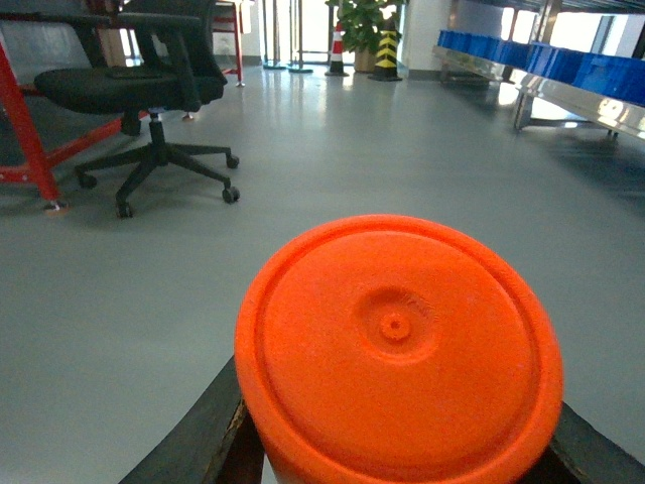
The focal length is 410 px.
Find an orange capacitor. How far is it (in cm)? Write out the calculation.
Pixel: (398, 348)
Edge pixels: (235, 349), (558, 349)
Size in pixels = 558 - 235 = 323 px
Physical size ≈ 5.2 cm
Depth = focal length * physical size / size in pixels = 410 * 5.2 / 323 = 6.6 cm
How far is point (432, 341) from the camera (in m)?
0.064
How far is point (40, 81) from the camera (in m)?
1.335
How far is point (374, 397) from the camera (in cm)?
6.1
